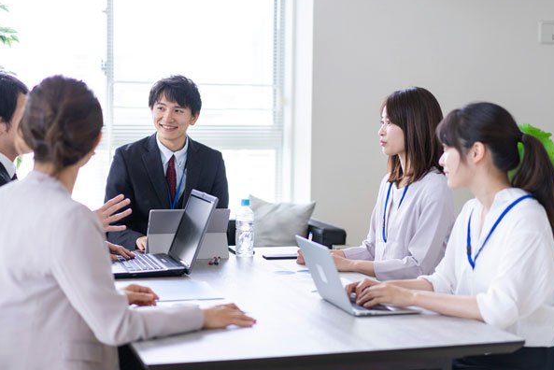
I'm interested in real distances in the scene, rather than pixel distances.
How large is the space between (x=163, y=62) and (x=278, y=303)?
10.9 ft

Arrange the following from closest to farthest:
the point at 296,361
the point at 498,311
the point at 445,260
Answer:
the point at 296,361 < the point at 498,311 < the point at 445,260

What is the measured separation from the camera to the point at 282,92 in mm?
5353

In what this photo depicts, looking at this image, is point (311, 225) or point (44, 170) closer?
point (44, 170)

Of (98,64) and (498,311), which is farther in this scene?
(98,64)

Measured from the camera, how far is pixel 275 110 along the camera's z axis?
5.35m

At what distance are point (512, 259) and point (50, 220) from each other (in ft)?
3.86

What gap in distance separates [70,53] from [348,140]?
2020mm

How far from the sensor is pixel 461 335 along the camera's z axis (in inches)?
69.7

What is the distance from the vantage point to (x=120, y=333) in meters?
1.56

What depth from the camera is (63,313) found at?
1591mm

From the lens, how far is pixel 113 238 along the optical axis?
121 inches

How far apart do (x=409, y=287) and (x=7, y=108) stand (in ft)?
4.65

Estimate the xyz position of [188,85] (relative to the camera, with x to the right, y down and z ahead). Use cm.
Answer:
(-41, -47, 333)

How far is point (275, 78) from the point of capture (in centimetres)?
534

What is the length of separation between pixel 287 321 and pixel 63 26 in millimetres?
3622

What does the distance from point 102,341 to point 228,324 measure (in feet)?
1.10

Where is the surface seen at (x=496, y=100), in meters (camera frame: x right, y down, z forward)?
(1.66, -0.64, 5.42)

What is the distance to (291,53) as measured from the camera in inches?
207

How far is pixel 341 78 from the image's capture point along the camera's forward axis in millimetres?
5027

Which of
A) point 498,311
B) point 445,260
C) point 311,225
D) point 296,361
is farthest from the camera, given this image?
point 311,225

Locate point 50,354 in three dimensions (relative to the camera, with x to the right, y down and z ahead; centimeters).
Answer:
(-50, 38, 158)

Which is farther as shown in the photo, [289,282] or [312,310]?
[289,282]
